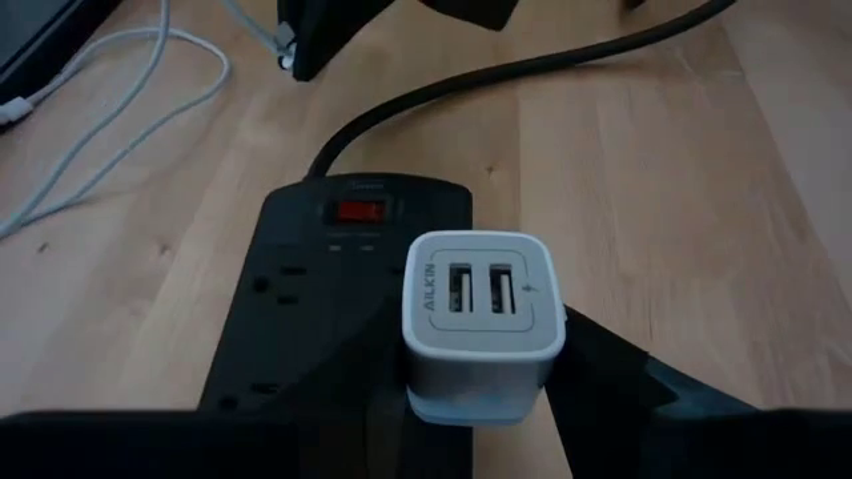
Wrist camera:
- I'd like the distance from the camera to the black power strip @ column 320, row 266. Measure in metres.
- 0.172m
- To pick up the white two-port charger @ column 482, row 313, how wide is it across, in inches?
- 1.2in
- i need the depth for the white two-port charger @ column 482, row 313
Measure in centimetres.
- 8.4cm
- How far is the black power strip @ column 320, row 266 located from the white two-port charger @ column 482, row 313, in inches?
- 4.1in
